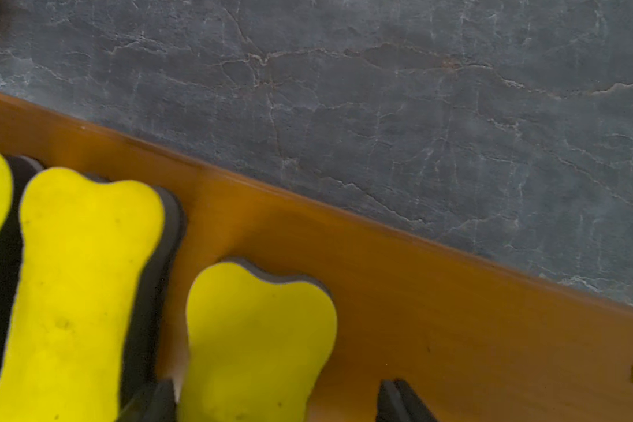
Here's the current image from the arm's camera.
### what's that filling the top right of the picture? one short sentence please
it's a dark grey, marble-look surface with pale cracks running through it.

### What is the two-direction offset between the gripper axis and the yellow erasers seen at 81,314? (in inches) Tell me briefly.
Move 1.9 in to the left and 0.7 in up.

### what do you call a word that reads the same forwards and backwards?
a palindrome

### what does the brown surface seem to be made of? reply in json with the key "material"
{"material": "wood"}

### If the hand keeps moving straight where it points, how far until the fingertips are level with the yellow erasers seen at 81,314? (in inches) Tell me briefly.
About 0.4 in.

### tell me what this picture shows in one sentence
a close-up from above of some yellow, bone-shaped pieces with dark undersides on a brown surface, next to a grey area with pale veins, with dark gripper tips at the bottom edge.

